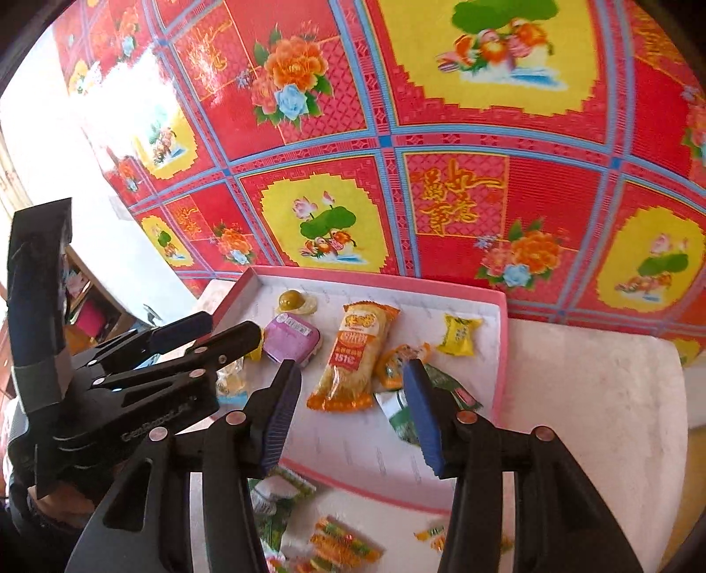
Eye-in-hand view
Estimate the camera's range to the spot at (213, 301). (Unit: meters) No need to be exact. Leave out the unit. 0.33
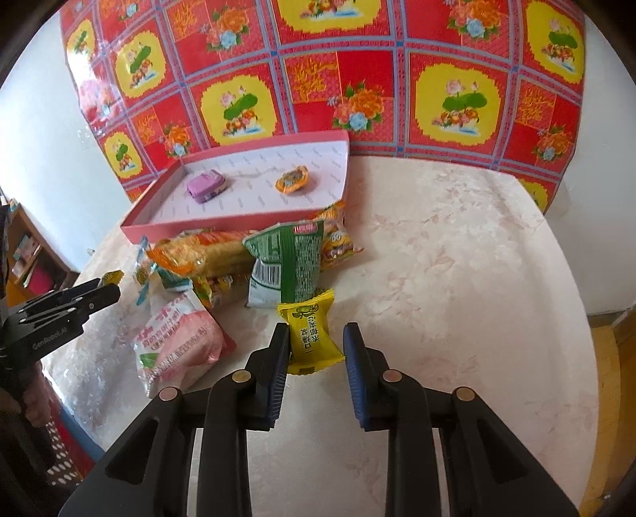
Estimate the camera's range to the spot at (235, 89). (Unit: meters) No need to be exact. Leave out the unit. 0.25
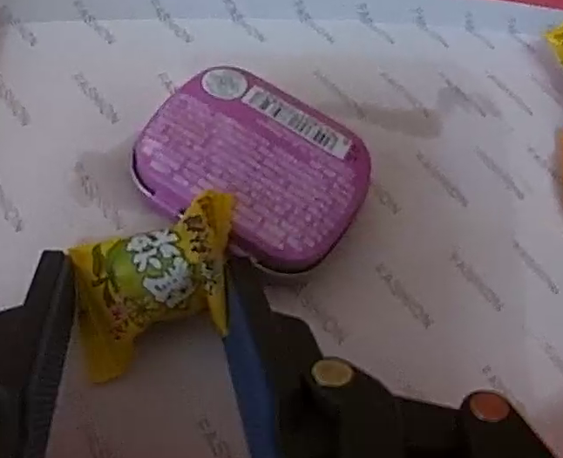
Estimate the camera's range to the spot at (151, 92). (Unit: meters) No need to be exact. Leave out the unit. 0.15
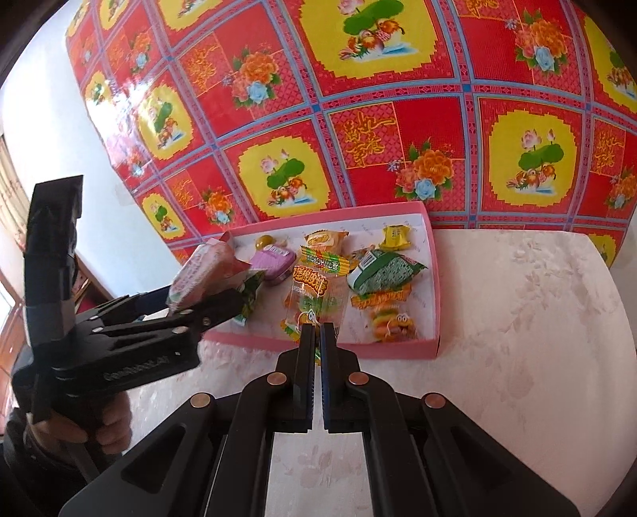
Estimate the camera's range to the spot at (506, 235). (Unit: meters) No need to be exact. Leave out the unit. 0.21
